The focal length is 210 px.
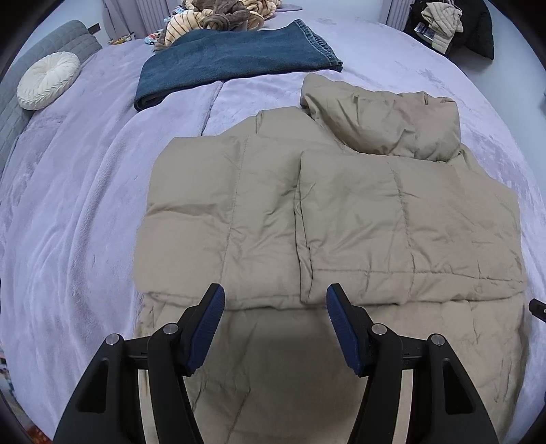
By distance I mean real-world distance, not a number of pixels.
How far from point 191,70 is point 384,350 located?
0.49 m

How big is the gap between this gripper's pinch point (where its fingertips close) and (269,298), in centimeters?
2.9

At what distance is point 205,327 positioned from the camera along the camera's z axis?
0.08 m

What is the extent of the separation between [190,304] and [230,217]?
81mm

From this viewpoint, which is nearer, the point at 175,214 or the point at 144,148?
the point at 175,214

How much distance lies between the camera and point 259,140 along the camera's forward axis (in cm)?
20.4

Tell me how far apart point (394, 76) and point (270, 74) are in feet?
1.05

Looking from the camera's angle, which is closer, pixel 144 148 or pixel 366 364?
pixel 366 364

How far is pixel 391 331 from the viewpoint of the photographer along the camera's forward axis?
0.07m

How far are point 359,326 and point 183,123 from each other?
33.2 centimetres

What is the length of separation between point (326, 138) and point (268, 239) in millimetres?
136

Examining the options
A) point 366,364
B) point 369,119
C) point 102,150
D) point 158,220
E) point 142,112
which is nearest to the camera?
point 366,364

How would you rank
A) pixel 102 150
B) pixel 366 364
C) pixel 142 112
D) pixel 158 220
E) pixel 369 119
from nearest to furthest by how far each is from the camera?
pixel 366 364 < pixel 158 220 < pixel 369 119 < pixel 102 150 < pixel 142 112

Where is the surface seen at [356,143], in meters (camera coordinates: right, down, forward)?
(0.094, -0.103, 0.216)

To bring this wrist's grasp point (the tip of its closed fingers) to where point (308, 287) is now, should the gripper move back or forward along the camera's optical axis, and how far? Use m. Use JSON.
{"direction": "forward", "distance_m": 0.024}

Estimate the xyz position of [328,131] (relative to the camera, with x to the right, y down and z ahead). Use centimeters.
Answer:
(6.3, -12.1, 22.5)

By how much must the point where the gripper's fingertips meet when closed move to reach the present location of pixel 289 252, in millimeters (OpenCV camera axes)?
(12, -19, 37)

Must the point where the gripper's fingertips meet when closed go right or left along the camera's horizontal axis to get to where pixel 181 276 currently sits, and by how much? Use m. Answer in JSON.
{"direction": "left", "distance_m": 0.075}

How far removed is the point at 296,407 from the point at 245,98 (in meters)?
0.40

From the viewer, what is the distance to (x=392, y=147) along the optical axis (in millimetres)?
204

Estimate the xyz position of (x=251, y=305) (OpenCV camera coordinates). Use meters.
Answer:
(-0.018, 0.055, 0.155)

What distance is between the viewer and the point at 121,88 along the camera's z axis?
0.32 metres

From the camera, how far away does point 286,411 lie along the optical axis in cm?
11.9

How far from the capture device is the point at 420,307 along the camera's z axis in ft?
0.48

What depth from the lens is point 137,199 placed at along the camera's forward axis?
22.1cm

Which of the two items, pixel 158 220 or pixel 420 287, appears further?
pixel 158 220

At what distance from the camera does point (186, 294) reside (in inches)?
5.92
